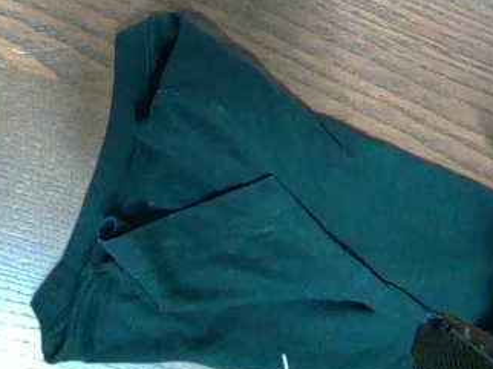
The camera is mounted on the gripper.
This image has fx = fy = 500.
Estimate how far from the lens the dark garment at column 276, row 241 is.
(A) 29.3 cm
(B) 52.4 cm
(C) 93.7 cm
A

In this picture, the dark garment is left of the gripper or right?
(A) right
(B) left
A

